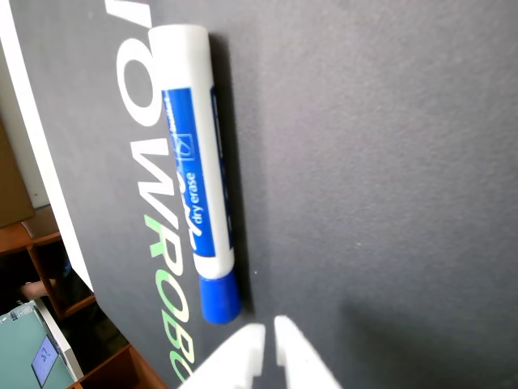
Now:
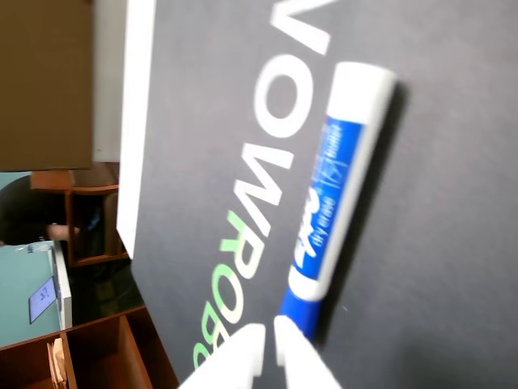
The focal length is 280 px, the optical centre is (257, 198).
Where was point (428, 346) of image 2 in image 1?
[323, 283]
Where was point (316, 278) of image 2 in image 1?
[214, 254]
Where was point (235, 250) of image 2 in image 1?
[163, 252]
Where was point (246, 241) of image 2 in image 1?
[166, 240]
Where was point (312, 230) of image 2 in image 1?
[190, 210]
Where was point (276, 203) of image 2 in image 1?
[172, 193]
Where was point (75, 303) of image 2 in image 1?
[78, 352]
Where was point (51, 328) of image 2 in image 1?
[65, 384]
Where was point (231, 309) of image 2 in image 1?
[180, 309]
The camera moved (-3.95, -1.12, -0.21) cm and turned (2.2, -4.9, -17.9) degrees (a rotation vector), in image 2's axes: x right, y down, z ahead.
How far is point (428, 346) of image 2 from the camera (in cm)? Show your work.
Match in image 1: (323, 283)
Lens distortion: small
Corrected for the turn = (323, 283) rotated by (-2.2, 4.9, 17.9) degrees = (317, 317)
Shift in x = 317 - 428 = -111 px
Pixels from centre = 317 - 257 = 60 px
Depth = (focal length * move right - pixels from centre * move ahead) / shift = (280 * (-3.95) - 60 * (-0.21)) / (-111) = (-1106 - (-12.6)) / (-111) = -1093.4 / (-111) = 9.9 cm
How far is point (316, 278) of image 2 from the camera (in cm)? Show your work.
Match in image 1: (214, 254)
Lens distortion: small
Corrected for the turn = (214, 254) rotated by (-2.2, 4.9, 17.9) degrees = (221, 252)
Shift in x = 221 - 316 = -95 px
Pixels from centre = 221 - 257 = -36 px
Depth = (focal length * move right - pixels from centre * move ahead) / shift = (280 * (-3.95) - (-36) * (-0.21)) / (-95) = (-1106 - 7.56) / (-95) = -1113.56 / (-95) = 11.7 cm
